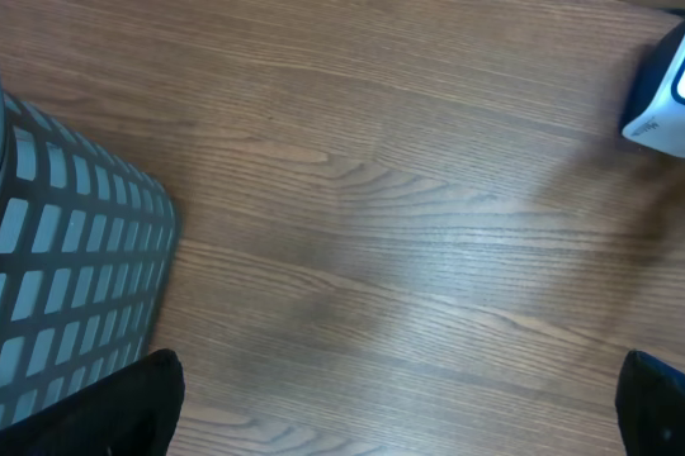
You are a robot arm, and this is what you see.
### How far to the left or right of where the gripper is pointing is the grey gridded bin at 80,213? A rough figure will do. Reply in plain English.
The left/right displacement of the grey gridded bin at 80,213 relative to the tool tip is 18 cm left.

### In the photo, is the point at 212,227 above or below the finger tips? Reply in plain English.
In the photo, the point at 212,227 is above the finger tips.

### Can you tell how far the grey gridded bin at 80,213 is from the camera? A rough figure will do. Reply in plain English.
The depth of the grey gridded bin at 80,213 is 24 cm.

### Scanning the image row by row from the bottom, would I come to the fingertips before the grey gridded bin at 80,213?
Yes.

